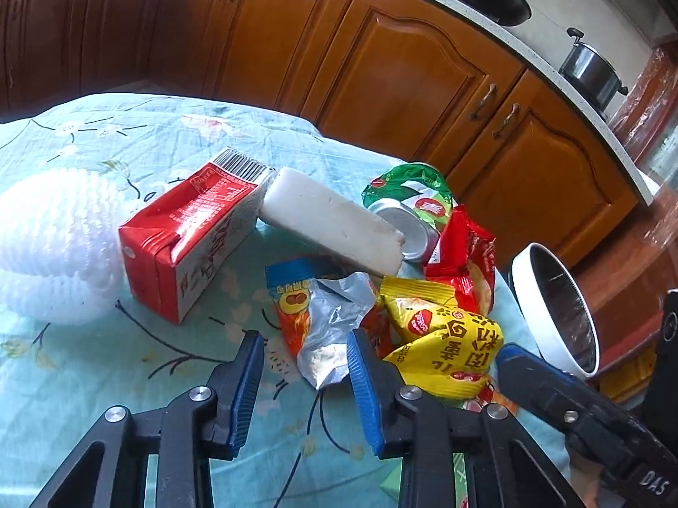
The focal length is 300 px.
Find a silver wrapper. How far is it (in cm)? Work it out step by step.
Position in the image: (340, 303)
Endpoints: (326, 385), (344, 278)
Apparent size = √((344 − 326)² + (385 − 278)²) = 109 px
Real size ≈ 5.1 cm
Distance = focal length × real size / apparent size = 300 × 5.1 / 109 = 14.0 cm
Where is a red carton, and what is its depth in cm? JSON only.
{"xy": [176, 243], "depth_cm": 10.8}
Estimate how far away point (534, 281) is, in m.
0.249
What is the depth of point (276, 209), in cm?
14.5
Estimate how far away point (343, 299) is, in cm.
13.9
